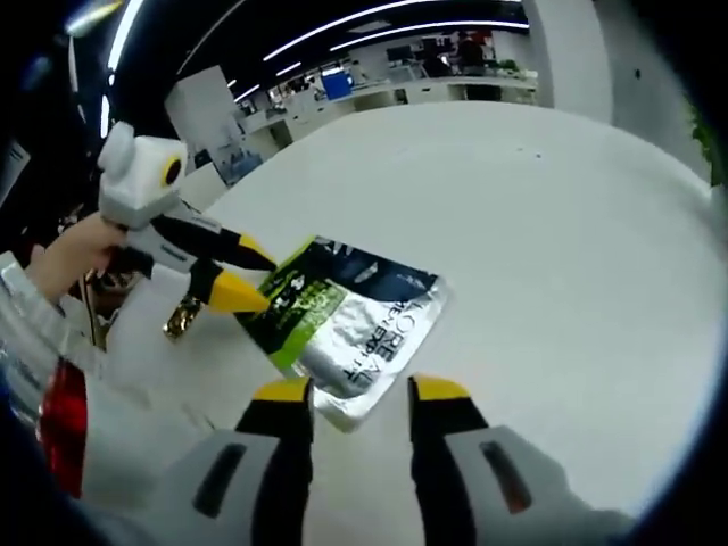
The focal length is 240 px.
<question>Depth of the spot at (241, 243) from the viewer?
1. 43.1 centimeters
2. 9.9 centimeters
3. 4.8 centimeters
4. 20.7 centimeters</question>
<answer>4. 20.7 centimeters</answer>
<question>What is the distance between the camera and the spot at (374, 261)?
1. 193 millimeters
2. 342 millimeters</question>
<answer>1. 193 millimeters</answer>
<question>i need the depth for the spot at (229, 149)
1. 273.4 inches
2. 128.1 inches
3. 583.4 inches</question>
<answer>2. 128.1 inches</answer>
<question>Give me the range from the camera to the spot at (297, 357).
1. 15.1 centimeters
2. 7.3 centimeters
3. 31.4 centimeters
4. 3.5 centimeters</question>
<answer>1. 15.1 centimeters</answer>
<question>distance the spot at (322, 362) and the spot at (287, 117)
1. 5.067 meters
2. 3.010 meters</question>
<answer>2. 3.010 meters</answer>
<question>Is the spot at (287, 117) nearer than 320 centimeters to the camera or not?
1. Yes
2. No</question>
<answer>1. Yes</answer>
